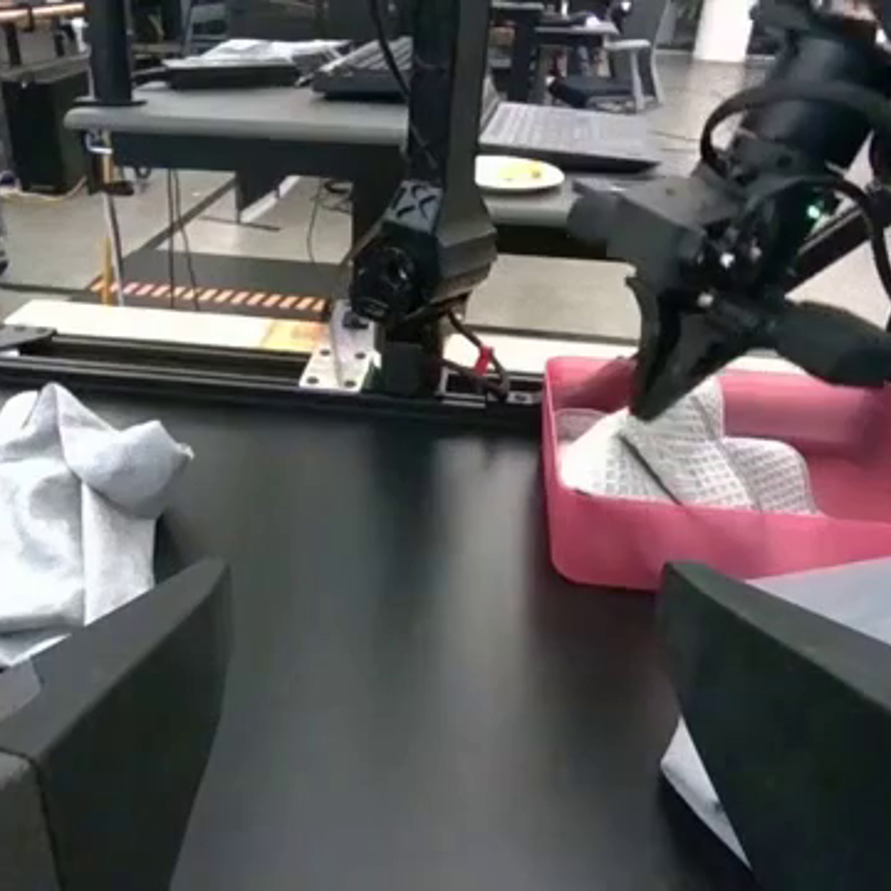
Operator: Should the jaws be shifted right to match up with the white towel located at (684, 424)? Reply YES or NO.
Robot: YES
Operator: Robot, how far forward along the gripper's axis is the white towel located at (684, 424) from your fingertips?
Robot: 366 millimetres
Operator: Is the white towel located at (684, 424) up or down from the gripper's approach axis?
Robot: down
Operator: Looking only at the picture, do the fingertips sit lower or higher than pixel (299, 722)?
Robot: higher
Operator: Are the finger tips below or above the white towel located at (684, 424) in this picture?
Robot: below
